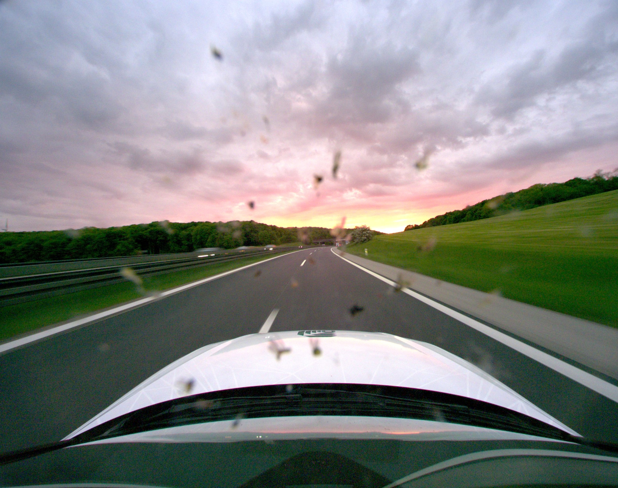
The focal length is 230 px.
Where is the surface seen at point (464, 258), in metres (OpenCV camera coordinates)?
(8.19, 0.85, 12.51)

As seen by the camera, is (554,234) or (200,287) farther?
(554,234)

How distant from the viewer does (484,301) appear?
5771 millimetres

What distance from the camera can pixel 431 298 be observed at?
20.3 ft

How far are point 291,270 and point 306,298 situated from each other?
7.02 meters

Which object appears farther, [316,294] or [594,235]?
[594,235]

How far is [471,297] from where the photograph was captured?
6122 mm

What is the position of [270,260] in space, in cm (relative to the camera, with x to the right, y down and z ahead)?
(-417, 171, 2266)

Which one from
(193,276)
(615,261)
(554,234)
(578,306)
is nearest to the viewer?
(578,306)

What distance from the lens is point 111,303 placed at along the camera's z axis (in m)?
5.94

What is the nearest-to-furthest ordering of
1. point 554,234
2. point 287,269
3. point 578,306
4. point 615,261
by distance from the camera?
point 578,306 < point 615,261 < point 287,269 < point 554,234

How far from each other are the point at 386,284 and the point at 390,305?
3026 mm

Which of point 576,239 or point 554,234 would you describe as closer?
point 576,239

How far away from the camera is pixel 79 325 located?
4471 mm

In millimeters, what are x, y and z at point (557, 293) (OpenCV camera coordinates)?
(5762, 1187, 5463)

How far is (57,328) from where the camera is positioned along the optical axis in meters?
4.25

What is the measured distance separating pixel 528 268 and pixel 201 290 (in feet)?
37.0

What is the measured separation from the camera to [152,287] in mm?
7800

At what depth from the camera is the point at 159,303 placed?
606 cm

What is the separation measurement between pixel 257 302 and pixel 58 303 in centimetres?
466

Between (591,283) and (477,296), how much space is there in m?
2.62

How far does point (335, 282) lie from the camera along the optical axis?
9091mm

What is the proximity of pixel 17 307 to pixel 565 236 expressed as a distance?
85.0ft
